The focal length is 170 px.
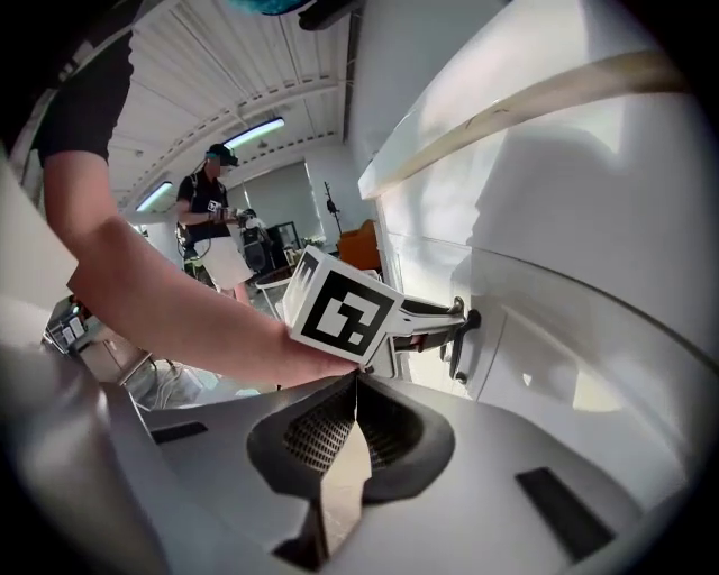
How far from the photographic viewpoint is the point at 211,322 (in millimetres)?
113

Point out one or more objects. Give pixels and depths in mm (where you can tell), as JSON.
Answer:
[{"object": "person", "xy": [212, 197]}, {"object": "handle", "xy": [461, 337], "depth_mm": 169}]

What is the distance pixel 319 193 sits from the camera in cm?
344.4

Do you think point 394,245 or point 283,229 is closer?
point 394,245

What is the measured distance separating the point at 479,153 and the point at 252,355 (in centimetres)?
24.1

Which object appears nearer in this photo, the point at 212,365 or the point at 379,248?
the point at 212,365

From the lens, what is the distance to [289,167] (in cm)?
325.5

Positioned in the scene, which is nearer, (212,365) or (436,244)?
(212,365)

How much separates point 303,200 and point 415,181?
4091mm

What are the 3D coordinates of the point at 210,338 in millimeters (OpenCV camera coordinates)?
(-124, 41, 111)

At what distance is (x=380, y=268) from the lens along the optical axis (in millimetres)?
1941

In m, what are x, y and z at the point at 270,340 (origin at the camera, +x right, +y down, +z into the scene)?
(-0.075, 0.043, 0.130)

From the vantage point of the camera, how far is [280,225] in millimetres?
3085

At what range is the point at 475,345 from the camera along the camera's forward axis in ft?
0.561

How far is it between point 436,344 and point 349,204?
3840mm

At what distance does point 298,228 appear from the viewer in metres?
3.761

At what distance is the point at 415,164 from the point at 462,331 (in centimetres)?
19.4

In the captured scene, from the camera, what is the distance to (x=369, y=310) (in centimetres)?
12.0
